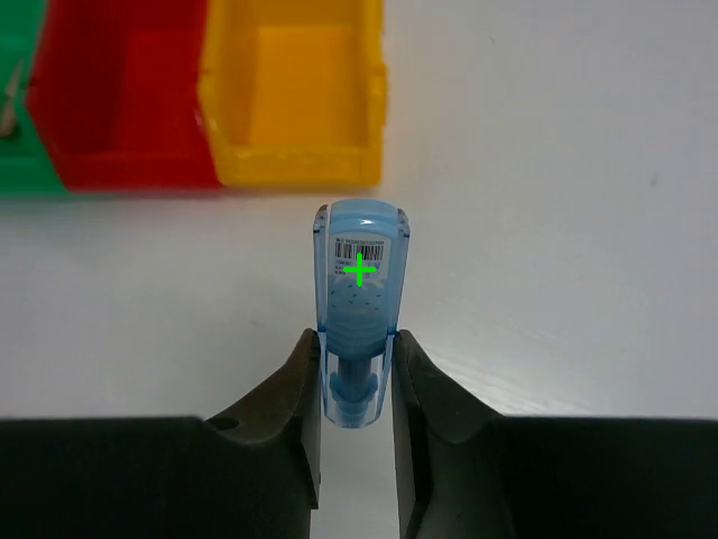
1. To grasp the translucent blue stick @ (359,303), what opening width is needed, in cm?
2.4 centimetres.
